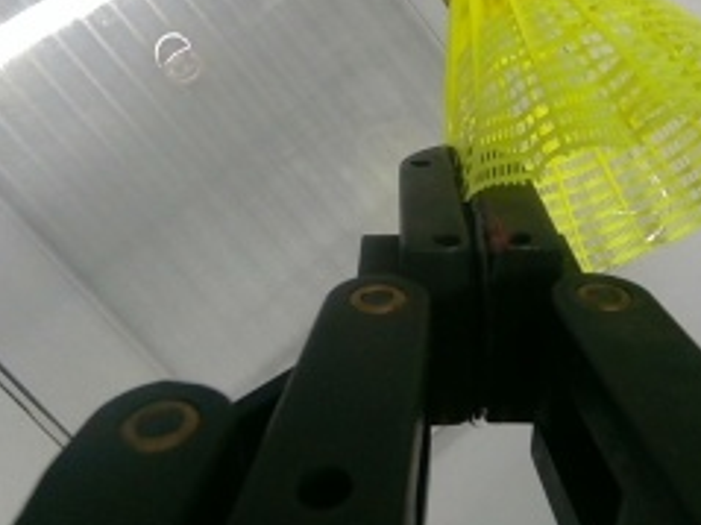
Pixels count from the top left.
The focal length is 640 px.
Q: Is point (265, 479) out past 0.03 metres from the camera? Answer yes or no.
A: Yes.
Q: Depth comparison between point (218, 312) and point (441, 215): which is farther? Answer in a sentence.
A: My answer is point (218, 312).
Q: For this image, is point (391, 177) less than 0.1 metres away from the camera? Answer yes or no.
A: No.
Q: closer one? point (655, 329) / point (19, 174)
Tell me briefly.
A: Looks like point (655, 329).
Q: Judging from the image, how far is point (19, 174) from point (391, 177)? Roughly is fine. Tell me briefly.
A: Around 0.12 metres.
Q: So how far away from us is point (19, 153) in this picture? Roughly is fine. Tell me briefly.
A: Looks like 0.22 metres.
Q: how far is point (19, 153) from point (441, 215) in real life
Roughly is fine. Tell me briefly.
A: Looks like 0.18 metres.
